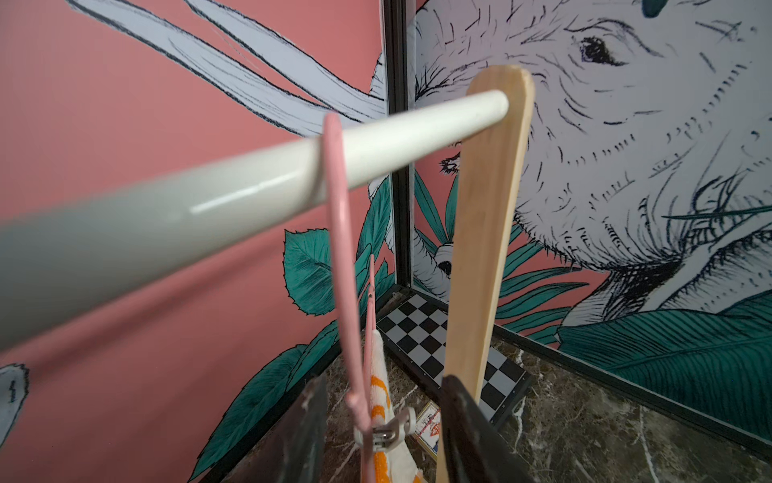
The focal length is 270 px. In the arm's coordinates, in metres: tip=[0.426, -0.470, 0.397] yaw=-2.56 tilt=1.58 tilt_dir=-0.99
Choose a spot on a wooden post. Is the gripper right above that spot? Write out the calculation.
Wooden post: pixel (480, 251)
Where the gripper would land: (379, 387)
Gap right in the picture ≈ 0.057 m
Gap up in the picture ≈ 0.067 m
Picture right, in the arm's axes = (cos(yaw), sin(yaw)) = (cos(-2.56), sin(-2.56)) = (-0.836, -0.549)
Picture up, in the arm's axes = (-sin(yaw), cos(yaw)) = (0.549, -0.836)
Move = gap right × picture right + gap up × picture up = 0.057 × (-0.836, -0.549) + 0.067 × (0.549, -0.836) = (-0.011, -0.087) m
Goal = tip + move = (0.426, -0.470) + (-0.011, -0.087) = (0.415, -0.557) m
Length of the move = √((-0.011)² + (-0.087)²) = 0.088 m
Lined up (within 0.02 m)? 0.088 ≥ 0.02, so no
